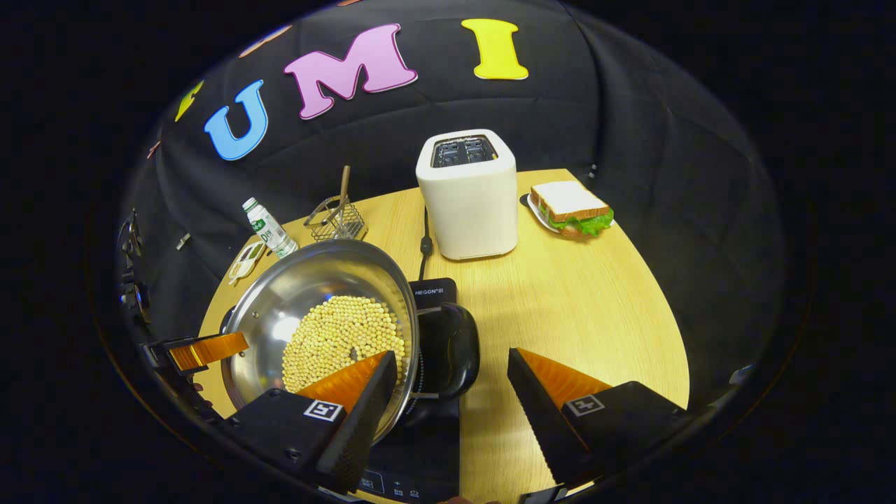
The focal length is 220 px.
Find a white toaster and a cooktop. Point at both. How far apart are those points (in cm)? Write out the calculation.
White toaster: pixel (467, 196), depth: about 25.0 cm
Cooktop: pixel (434, 290), depth: about 26.2 cm
Gap in the image plane: about 13.1 cm
Depth gap = 26.2 - 25.0 = 1.2 cm
Total distance = sqrt(gap in the image plane^2 + depth gap^2) = sqrt(13.1^2 + 1.2^2) = 13.2 cm
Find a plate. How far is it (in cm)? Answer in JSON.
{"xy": [542, 220], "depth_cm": 35.5}
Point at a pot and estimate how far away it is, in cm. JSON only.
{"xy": [315, 280], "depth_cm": 26.0}
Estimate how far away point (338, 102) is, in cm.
43.1
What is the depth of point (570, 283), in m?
0.276
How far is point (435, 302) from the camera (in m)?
0.250
